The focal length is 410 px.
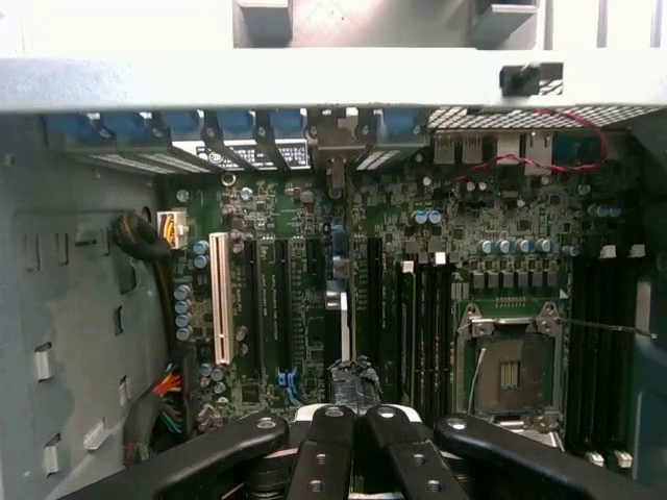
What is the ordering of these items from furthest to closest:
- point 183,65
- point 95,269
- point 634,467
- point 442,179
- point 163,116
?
point 634,467 → point 442,179 → point 95,269 → point 163,116 → point 183,65

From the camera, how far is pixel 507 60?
0.402ft

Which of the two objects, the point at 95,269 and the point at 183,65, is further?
the point at 95,269

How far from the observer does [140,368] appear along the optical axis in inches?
9.44

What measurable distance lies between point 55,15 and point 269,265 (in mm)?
215

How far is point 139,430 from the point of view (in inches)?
8.46

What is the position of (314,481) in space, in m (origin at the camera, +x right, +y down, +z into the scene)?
(-0.003, 0.042, 0.075)

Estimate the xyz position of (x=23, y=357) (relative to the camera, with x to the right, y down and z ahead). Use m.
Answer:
(-0.112, 0.037, 0.147)

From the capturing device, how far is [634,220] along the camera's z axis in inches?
11.03

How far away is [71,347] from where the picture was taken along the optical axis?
0.18 m

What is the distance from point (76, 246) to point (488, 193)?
0.791ft

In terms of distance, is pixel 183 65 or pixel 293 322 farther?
pixel 293 322

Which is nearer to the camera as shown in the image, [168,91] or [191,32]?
[168,91]

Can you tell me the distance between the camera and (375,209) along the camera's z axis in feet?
0.90

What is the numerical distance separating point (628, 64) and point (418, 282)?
0.566 feet

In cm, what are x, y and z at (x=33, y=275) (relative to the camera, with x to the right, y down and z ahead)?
(-11.3, 0.8, 15.3)

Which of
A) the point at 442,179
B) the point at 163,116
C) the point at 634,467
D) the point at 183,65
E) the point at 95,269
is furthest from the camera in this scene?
the point at 634,467

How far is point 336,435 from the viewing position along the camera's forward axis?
96mm

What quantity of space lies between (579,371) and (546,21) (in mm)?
250

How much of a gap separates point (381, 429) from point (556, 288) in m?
0.23

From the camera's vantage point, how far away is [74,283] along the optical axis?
179 mm

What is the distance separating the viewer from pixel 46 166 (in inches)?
6.34

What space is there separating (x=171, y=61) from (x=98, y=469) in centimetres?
18.6
